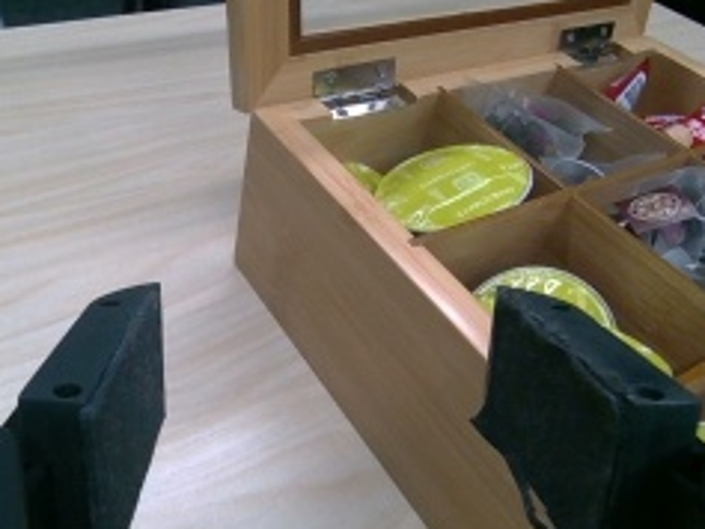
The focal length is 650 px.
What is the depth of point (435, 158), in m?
0.237
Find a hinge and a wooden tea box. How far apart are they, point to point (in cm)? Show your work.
Hinge: pixel (355, 87), depth: about 24.6 cm
Wooden tea box: pixel (364, 280), depth: about 19.8 cm
Offset in the image plane: about 7.5 cm
Depth offset = 24.6 - 19.8 = 4.8 cm
Distance = sqrt(offset in the image plane^2 + depth offset^2) = sqrt(7.5^2 + 4.8^2) = 8.9 cm
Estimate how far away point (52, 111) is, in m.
0.343
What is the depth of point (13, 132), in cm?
32.5
